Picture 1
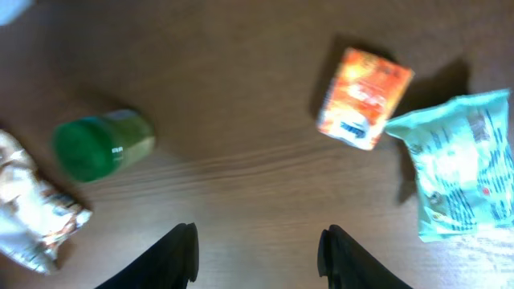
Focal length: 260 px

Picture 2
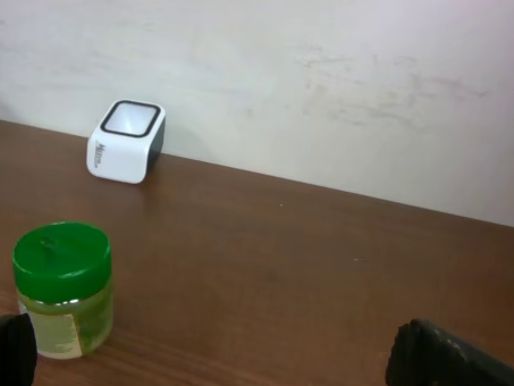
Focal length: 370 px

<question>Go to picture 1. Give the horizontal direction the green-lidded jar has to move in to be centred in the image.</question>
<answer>Right.</answer>
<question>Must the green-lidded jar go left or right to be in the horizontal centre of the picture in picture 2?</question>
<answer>Right.</answer>
